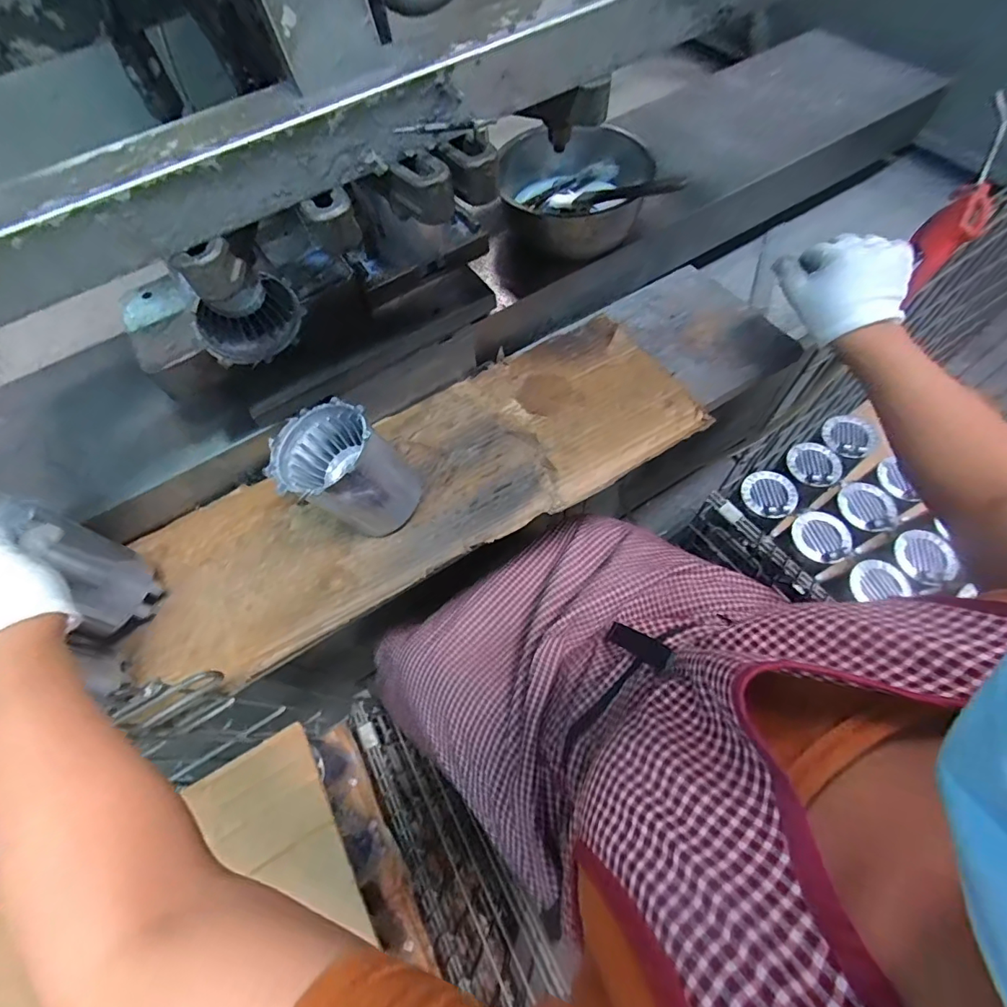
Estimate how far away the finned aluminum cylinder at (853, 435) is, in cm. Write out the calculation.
Edge pixels: (820, 437), (878, 437)
Physical span ≈ 10.2 cm
Span in the image = 878 - 820 = 58 px
Focal length ≈ 480 px
Distance from the camera = focal length · physical span / span in the image = 480 · 10.2 / 58 = 84.4 cm
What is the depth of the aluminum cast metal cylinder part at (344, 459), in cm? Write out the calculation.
Edge pixels: (280, 429), (421, 499)
Physical span ≈ 15.6 cm
Span in the image = √((421 - 280)² + (499 - 429)²) = 157 px
Distance from the camera = focal length · physical span / span in the image = 480 · 15.6 / 157 = 47.7 cm
